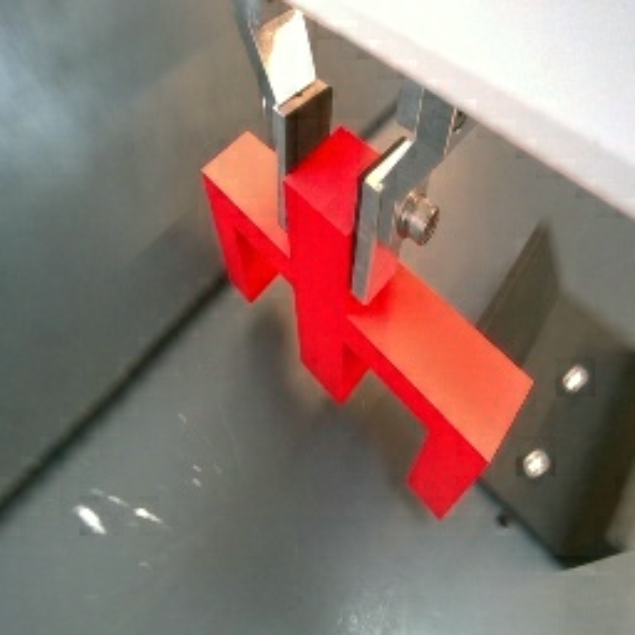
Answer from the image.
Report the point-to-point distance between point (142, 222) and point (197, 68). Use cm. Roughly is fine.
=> 8cm
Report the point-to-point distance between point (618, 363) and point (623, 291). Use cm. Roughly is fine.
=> 5cm
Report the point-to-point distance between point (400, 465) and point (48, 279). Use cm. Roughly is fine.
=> 21cm
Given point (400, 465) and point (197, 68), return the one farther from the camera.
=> point (197, 68)
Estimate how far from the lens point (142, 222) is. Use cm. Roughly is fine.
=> 24cm
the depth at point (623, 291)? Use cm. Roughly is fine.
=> 26cm
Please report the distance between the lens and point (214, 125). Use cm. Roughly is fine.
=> 26cm
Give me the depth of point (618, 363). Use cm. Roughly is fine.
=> 23cm
